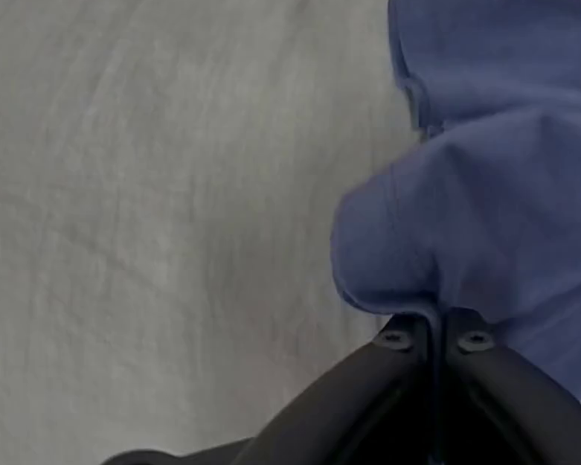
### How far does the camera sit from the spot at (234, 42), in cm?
19.4 cm

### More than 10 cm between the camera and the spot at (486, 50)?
yep

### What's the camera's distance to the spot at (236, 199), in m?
0.169 m

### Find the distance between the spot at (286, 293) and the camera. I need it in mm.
156 mm

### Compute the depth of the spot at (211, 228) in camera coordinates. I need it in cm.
16.6 cm

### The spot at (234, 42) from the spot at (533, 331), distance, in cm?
18.3 cm

